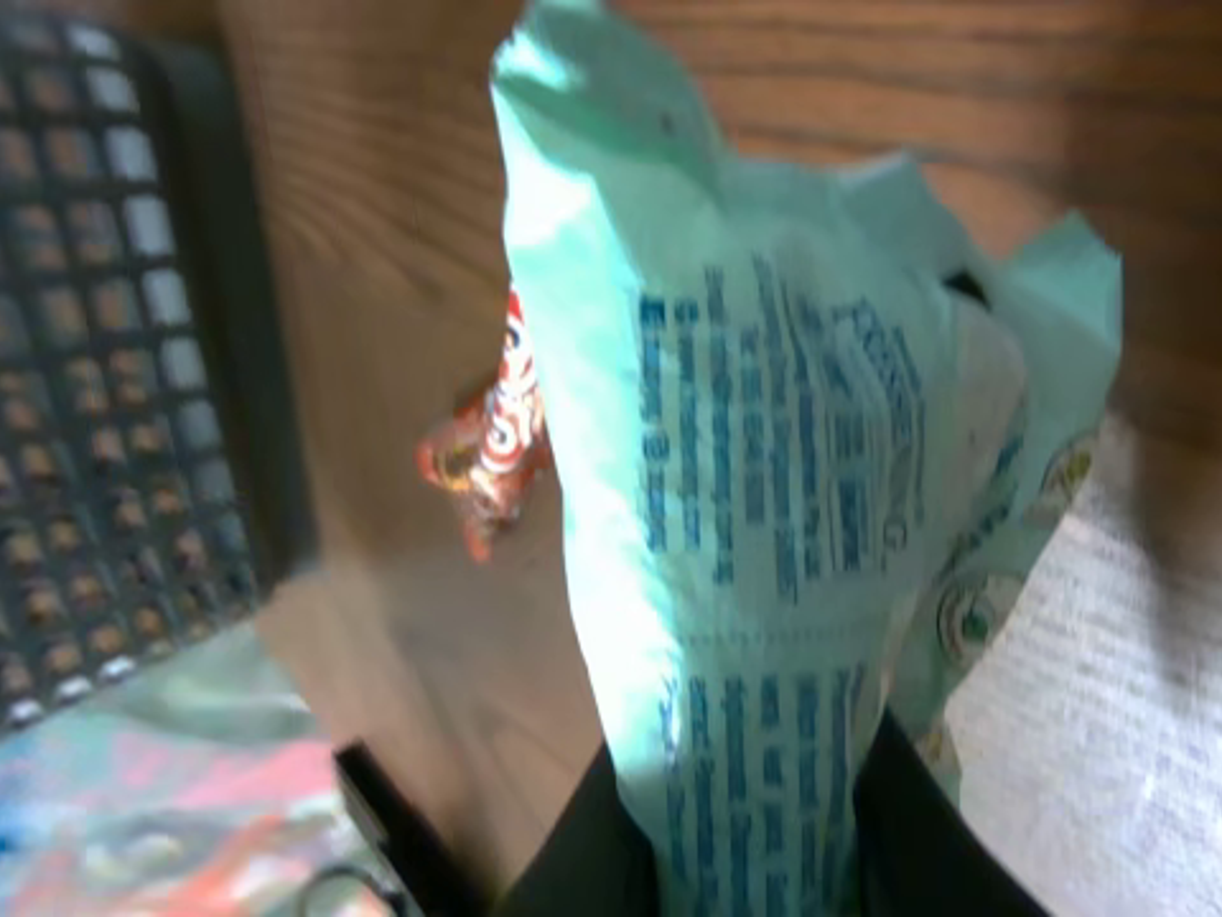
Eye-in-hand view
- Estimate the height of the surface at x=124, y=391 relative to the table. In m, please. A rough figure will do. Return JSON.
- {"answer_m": 0.08}
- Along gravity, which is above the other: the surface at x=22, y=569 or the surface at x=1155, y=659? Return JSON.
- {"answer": "surface at x=22, y=569"}
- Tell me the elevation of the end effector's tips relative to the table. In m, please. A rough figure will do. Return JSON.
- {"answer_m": 0.08}
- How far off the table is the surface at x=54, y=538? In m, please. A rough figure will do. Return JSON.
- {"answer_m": 0.13}
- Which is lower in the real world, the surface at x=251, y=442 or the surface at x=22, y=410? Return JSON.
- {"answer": "surface at x=251, y=442"}
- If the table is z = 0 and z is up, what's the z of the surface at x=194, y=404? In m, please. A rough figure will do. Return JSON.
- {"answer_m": 0.05}
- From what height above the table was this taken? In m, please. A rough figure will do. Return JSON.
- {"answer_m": 0.13}
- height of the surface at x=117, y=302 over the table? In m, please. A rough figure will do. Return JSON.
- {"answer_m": 0.07}
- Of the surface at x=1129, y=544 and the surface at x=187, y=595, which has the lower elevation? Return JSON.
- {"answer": "surface at x=1129, y=544"}
